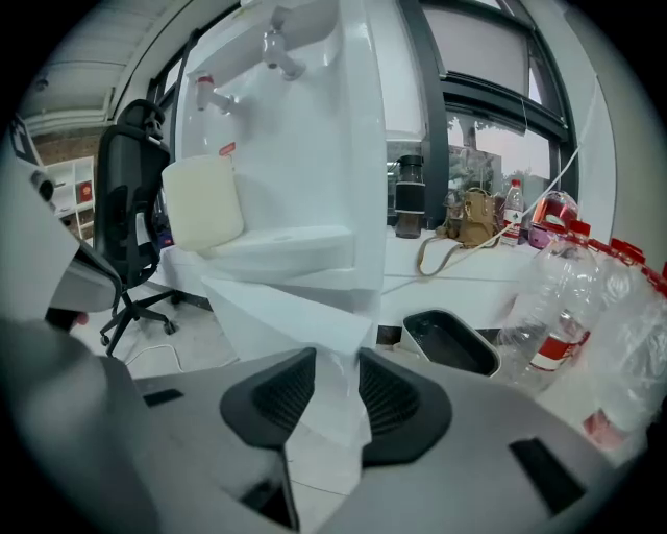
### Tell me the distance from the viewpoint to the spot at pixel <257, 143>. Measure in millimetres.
148 millimetres.

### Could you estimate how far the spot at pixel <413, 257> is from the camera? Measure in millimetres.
I'd estimate 421 millimetres.

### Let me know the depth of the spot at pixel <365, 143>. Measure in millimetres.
Looks like 106 millimetres.

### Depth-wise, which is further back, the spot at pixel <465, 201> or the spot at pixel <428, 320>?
The more distant is the spot at pixel <428, 320>.

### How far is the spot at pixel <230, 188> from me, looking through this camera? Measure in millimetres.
149 millimetres from the camera.

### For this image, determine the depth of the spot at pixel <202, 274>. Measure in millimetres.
The spot at pixel <202, 274> sits about 225 millimetres away.

